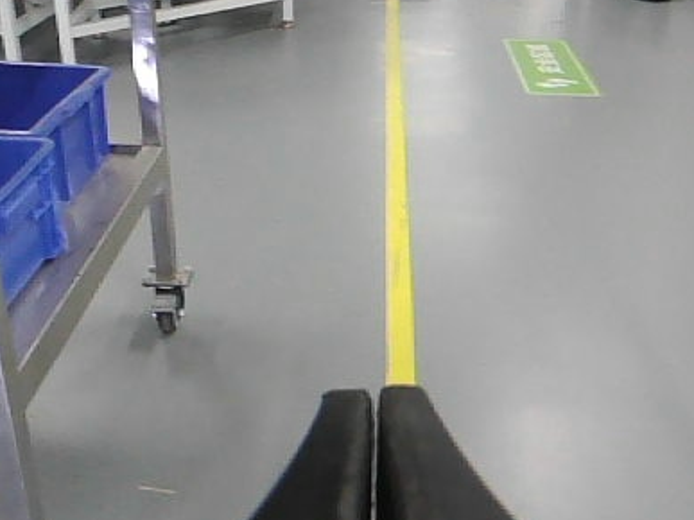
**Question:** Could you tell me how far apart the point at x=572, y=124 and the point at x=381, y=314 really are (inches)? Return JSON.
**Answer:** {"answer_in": 54.7}

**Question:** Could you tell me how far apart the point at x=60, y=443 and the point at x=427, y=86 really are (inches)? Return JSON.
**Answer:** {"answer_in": 84.1}

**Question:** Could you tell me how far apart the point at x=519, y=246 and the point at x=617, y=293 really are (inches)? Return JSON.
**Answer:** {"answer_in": 11.3}

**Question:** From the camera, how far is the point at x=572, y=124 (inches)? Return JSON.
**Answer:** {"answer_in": 116.6}

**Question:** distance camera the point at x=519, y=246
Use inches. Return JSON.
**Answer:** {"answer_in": 86.2}

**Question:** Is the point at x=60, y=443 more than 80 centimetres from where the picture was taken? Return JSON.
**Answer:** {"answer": true}

